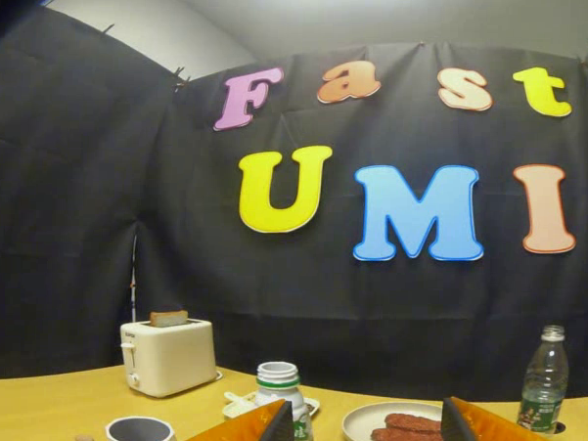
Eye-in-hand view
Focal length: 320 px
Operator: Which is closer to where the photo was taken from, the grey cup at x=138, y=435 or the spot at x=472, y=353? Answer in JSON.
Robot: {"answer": "grey cup at x=138, y=435"}
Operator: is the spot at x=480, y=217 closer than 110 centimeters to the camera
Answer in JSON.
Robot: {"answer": true}
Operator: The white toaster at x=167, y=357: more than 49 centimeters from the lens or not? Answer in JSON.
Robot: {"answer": true}
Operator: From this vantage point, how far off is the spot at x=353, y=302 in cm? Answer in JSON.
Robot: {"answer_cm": 85.9}
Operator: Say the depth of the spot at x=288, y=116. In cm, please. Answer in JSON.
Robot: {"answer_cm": 120.2}
